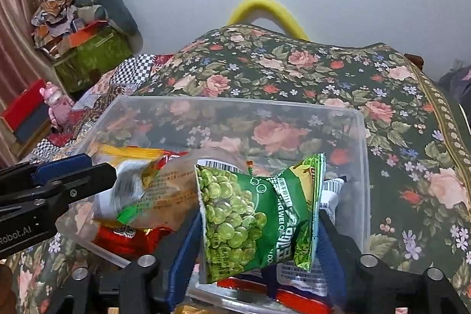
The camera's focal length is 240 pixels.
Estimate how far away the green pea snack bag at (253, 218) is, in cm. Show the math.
Real size ≈ 5.4 cm
Opposite edges: (204, 222), (316, 215)
Size in the image = √((316 - 204)² + (222 - 215)²) = 112 px
Distance = focal length × real size / size in the image = 240 × 5.4 / 112 = 11.6 cm
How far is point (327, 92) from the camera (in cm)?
37.4
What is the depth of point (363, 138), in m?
0.163
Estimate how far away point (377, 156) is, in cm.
25.0
